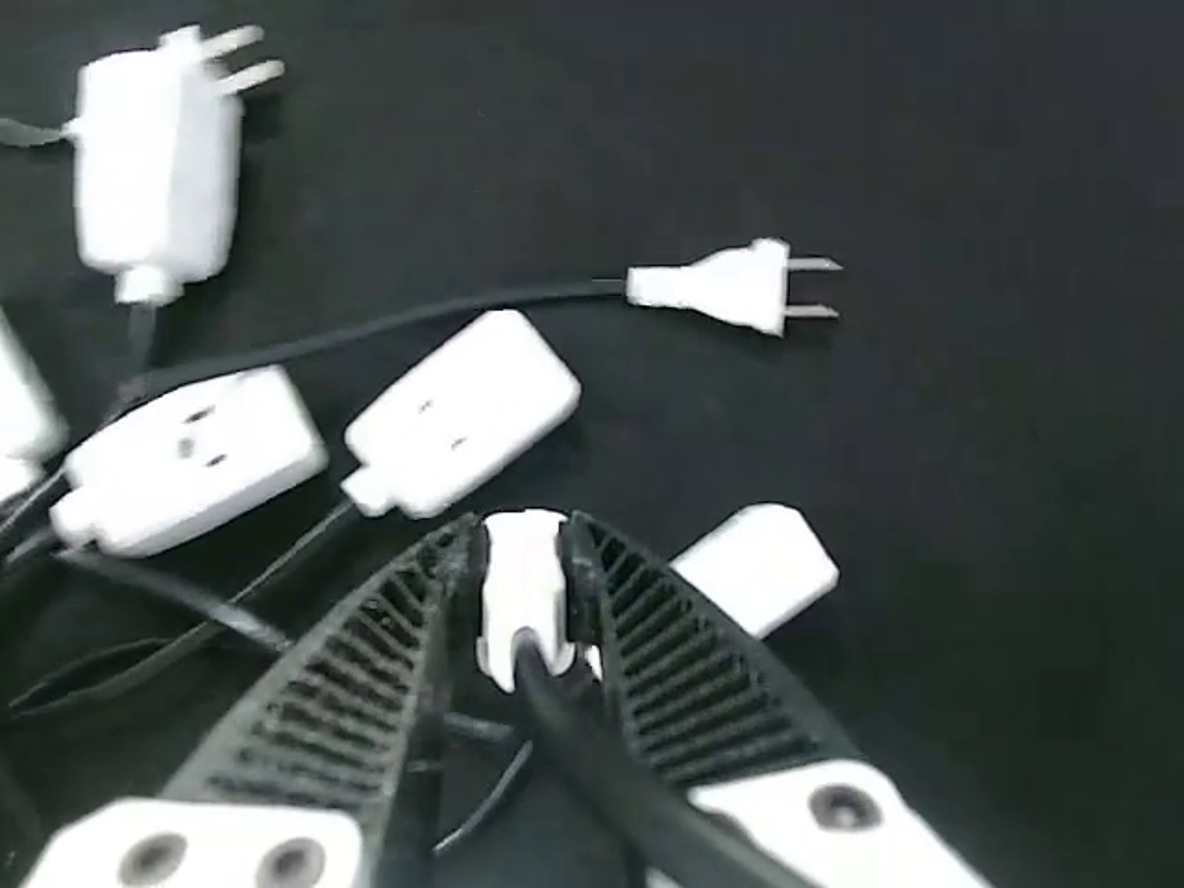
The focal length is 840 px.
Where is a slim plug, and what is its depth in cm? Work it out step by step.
Pixel: (729, 287)
Opposite edges: (733, 248), (733, 324)
Apparent span = 324 - 248 = 76 px
Actual span ≈ 2.1 cm
Depth = focal length × actual span / apparent span = 840 × 2.1 / 76 = 23.2 cm
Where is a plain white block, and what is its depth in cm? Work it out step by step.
Pixel: (750, 565)
Opposite edges: (724, 522), (794, 617)
Apparent span = √((794 - 724)² + (617 - 522)²) = 118 px
Actual span ≈ 2.7 cm
Depth = focal length × actual span / apparent span = 840 × 2.7 / 118 = 19.2 cm
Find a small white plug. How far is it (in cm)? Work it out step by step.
Pixel: (524, 592)
Opposite edges: (482, 603), (565, 596)
Apparent span = √((565 - 482)² + (603 - 596)²) = 83 px
Actual span ≈ 1.2 cm
Depth = focal length × actual span / apparent span = 840 × 1.2 / 83 = 12.1 cm
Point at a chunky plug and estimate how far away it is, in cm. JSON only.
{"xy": [156, 121], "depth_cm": 21.5}
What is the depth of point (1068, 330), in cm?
23.8
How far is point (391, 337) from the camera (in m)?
0.224
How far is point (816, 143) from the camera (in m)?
0.250
